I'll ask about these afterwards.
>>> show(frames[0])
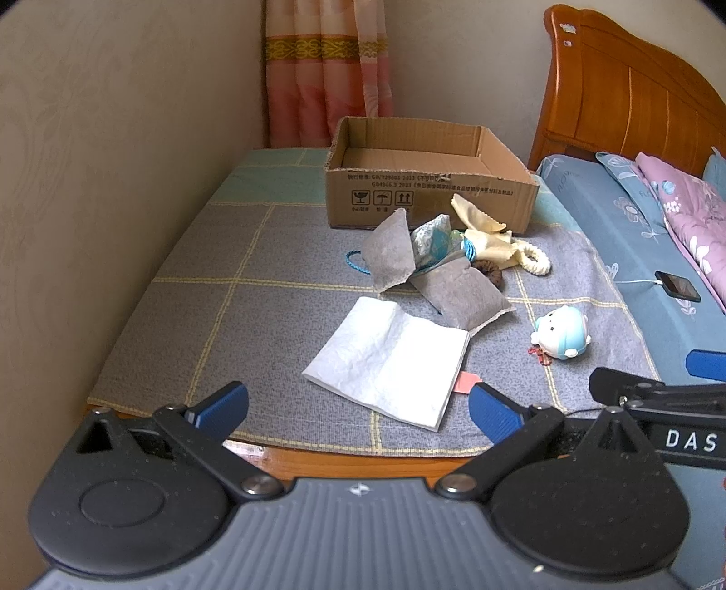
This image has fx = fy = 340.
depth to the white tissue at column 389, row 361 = 26.7 centimetres.
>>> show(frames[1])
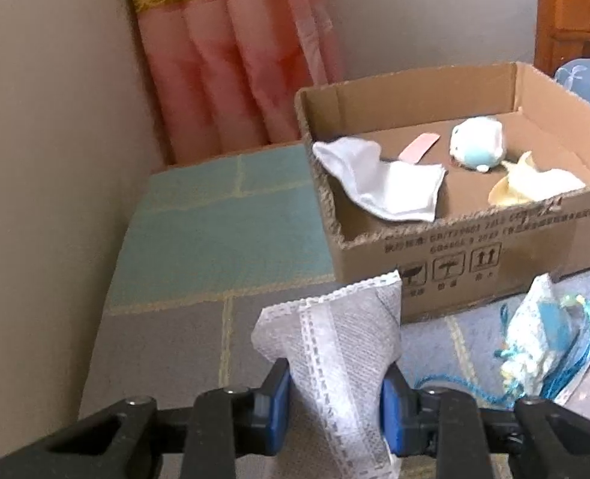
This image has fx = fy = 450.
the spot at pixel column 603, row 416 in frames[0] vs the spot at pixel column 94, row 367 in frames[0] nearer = The spot at pixel column 603, row 416 in frames[0].
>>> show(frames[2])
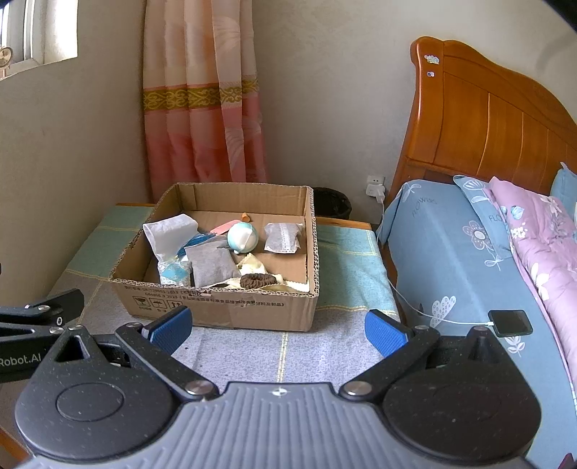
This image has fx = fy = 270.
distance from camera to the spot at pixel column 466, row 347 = 6.8 centimetres.
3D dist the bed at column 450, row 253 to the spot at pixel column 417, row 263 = 17.4 centimetres.
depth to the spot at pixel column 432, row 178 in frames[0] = 34.7 centimetres.
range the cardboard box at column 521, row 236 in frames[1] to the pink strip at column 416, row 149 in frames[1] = 19.0 centimetres.
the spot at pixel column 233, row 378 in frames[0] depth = 25.6 centimetres.
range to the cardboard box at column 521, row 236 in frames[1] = 24.4 centimetres.
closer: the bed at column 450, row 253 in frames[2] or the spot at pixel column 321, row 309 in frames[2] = The spot at pixel column 321, row 309 in frames[2].
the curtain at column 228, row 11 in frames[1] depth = 62.8 centimetres.
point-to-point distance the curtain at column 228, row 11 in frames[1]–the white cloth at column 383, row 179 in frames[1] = 44.3 centimetres.
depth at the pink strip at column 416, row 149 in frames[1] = 41.3 centimetres.
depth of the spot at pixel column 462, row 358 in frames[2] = 6.2 centimetres.
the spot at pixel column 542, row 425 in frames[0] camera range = 8.0 centimetres.
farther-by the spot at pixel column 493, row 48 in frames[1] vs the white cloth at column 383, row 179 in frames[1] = 73.6 centimetres.
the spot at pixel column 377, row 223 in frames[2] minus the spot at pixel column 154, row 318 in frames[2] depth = 101.6 centimetres.
